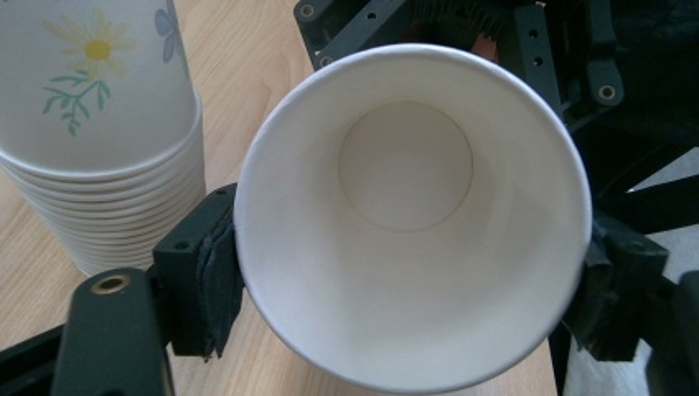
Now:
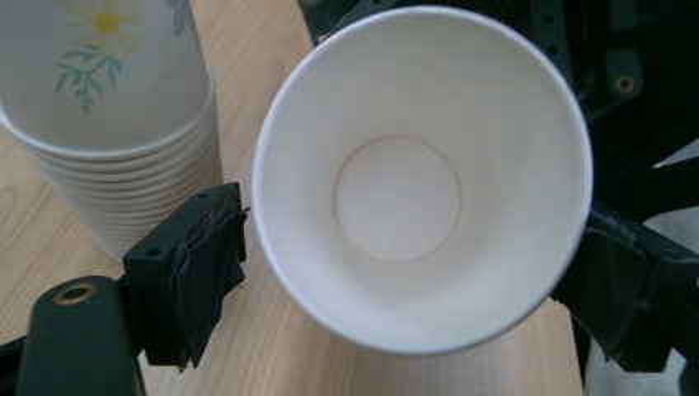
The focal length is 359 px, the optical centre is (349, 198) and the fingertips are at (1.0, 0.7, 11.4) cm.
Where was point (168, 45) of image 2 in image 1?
[157, 71]
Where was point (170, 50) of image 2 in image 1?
[159, 76]
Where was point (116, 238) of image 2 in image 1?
[93, 258]
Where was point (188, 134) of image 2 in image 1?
[174, 156]
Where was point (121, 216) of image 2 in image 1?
[99, 236]
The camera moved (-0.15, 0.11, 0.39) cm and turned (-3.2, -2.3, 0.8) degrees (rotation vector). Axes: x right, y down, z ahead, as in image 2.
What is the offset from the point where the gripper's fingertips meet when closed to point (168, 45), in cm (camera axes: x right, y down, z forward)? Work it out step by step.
Same point in image 1: (157, 71)
Lens distortion: small
With the camera's turn undone = (157, 71) rotated by (3.2, 2.3, -0.8) degrees = (169, 53)
Disparity in y = 53 - 45 = 8 px, too small to triangulate
Estimated depth ≈ 11.1 cm
Right of the camera = (x - centre x) * depth / focal length = (168 - 349) * 11.1 / 359 = -5.6 cm
Down from the camera = (y - centre y) * depth / focal length = (45 - 198) * 11.1 / 359 = -4.7 cm
From the fingertips = (right, down, depth) - fingertips = (-5.6, -4.7, 11.1) - (1.0, 0.7, 11.4) = (-6.6, -5.4, -0.3) cm
Between the fingers? no
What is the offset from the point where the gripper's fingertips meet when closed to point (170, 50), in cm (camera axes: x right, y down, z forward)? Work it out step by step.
Same point in image 1: (159, 76)
Lens distortion: small
With the camera's turn undone = (159, 76) rotated by (3.2, 2.3, -0.8) degrees = (172, 59)
Disparity in y = 59 - 50 = 9 px, too small to triangulate
Estimated depth ≈ 11.3 cm
Right of the camera = (x - centre x) * depth / focal length = (170 - 349) * 11.3 / 359 = -5.6 cm
Down from the camera = (y - centre y) * depth / focal length = (50 - 198) * 11.3 / 359 = -4.7 cm
From the fingertips = (right, down, depth) - fingertips = (-5.6, -4.7, 11.3) - (1.0, 0.7, 11.4) = (-6.6, -5.4, -0.1) cm
Between the fingers? no
